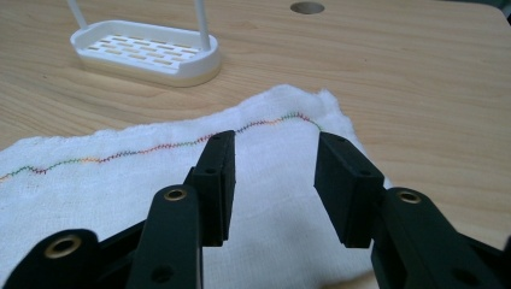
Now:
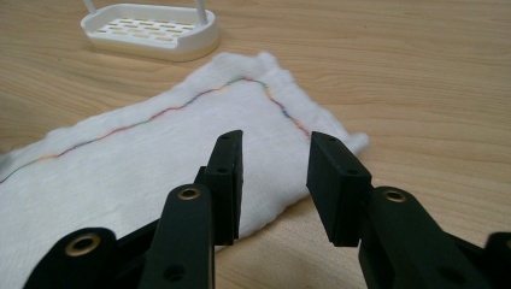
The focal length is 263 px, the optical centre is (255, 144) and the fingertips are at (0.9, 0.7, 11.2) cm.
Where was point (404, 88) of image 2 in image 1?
[410, 128]
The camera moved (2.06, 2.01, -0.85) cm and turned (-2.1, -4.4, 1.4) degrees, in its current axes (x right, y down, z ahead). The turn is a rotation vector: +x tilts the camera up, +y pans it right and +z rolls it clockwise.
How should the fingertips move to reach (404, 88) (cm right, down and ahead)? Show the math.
Same point in image 1: (410, 128)
Lens distortion: small
Corrected for the turn = (410, 128) rotated by (2.1, 4.4, -1.4) degrees = (439, 113)
Parallax in x = 439 - 404 = 35 px
Pixels from centre = 439 - 255 = 184 px
Depth = (focal length · move right - pixels from centre · move ahead) / parallax = (263 · 2.06 - 184 · (-0.85)) / 35 = (541.78 - (-156.4)) / 35 = 698.18 / 35 = 19.9 cm
Right of the camera = (x - centre x) · depth / focal length = (404 - 255) · 19.9 / 263 = 11.3 cm
Down from the camera = (y - centre y) · depth / focal length = (88 - 144) · 19.9 / 263 = -4.2 cm
From the fingertips = (right, down, depth) - fingertips = (11.3, -4.2, 19.9) - (0.9, 0.7, 11.2) = (10.4, -4.9, 8.7) cm
Would closing now pinch that exact spot? no
